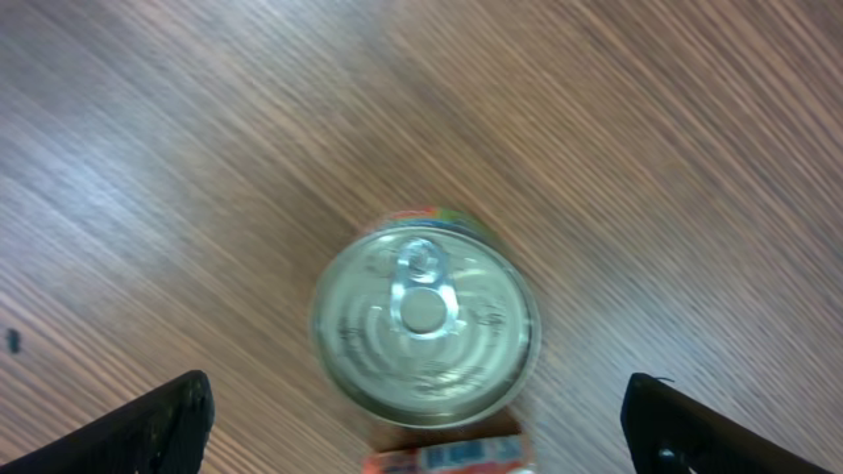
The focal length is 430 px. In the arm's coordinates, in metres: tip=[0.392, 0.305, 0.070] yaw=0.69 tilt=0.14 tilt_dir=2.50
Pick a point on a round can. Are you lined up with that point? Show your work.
Round can: pixel (426, 324)
Where the gripper would land: (422, 297)
Offset right in the image ≈ 0.001 m
Offset up in the image ≈ -0.010 m
Image right, in the arm's axes = (cos(yaw), sin(yaw)) = (cos(0.69), sin(0.69)) = (0.771, 0.637)
Image up, in the arm's axes = (-sin(yaw), cos(yaw)) = (-0.637, 0.771)
Move = offset right * image right + offset up * image up = 0.001 * (0.771, 0.637) + (-0.010) * (-0.637, 0.771) = (0.007, -0.007) m
New position = tip + move = (0.392, 0.305) + (0.007, -0.007) = (0.399, 0.298) m
Distance to move = sqrt(0.007^2 + (-0.007)^2) = 0.010 m
Lined up (within 0.02 m)? 0.010 < 0.02, so yes
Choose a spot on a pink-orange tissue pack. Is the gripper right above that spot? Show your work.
Pink-orange tissue pack: pixel (490, 454)
Where the gripper would land: (422, 297)
Offset right in the image ≈ 0.028 m
Offset up in the image ≈ -0.078 m
Image right, in the arm's axes = (cos(yaw), sin(yaw)) = (cos(0.69), sin(0.69)) = (0.771, 0.637)
Image up, in the arm's axes = (-sin(yaw), cos(yaw)) = (-0.637, 0.771)
Move = offset right * image right + offset up * image up = 0.028 * (0.771, 0.637) + (-0.078) * (-0.637, 0.771) = (0.071, -0.042) m
New position = tip + move = (0.392, 0.305) + (0.071, -0.042) = (0.463, 0.263) m
Distance to move = sqrt(0.071^2 + (-0.042)^2) = 0.082 m
Lined up (within 0.02 m)? 0.082 >= 0.02, so no
